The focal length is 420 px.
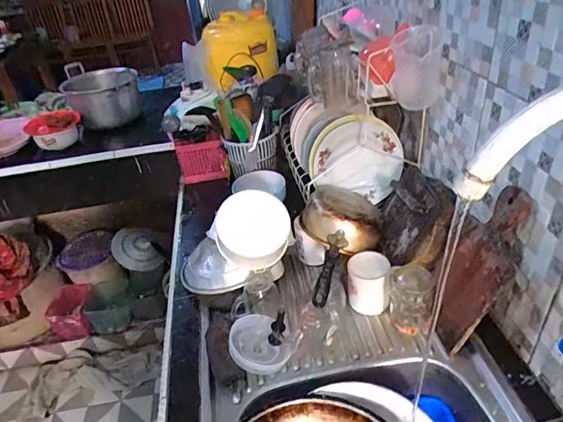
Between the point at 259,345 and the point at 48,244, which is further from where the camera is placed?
the point at 48,244

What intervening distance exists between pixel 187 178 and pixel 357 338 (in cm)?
82.4

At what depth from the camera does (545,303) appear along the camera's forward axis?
62.1 cm

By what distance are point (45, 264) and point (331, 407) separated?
165.5 centimetres

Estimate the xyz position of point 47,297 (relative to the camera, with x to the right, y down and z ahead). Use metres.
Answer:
(-1.086, 0.403, 1.916)

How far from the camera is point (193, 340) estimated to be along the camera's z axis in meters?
0.803

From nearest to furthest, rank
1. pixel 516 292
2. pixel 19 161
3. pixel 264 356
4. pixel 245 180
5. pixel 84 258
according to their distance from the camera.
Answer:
pixel 516 292 → pixel 264 356 → pixel 245 180 → pixel 19 161 → pixel 84 258

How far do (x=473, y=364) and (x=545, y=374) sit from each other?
0.105m

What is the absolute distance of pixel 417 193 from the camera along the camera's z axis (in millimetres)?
837

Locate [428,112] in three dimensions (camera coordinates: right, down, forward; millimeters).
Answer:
(311, -208, 883)

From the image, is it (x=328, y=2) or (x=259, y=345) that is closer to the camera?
(x=259, y=345)

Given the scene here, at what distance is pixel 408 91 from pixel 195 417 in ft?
2.426

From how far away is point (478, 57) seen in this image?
69.7 centimetres

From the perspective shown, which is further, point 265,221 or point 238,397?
point 265,221

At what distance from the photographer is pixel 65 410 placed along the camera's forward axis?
5.603 ft

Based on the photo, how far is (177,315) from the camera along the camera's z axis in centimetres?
86.8

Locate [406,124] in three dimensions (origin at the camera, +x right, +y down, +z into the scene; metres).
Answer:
(0.309, -0.215, 1.033)

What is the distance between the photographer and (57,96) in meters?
1.783

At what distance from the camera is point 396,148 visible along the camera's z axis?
98.7cm

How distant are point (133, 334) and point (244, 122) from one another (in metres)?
1.221

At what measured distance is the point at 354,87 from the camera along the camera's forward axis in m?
0.948

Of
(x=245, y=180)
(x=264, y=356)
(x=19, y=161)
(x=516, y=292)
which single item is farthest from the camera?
(x=19, y=161)

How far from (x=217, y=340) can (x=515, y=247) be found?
21.08 inches
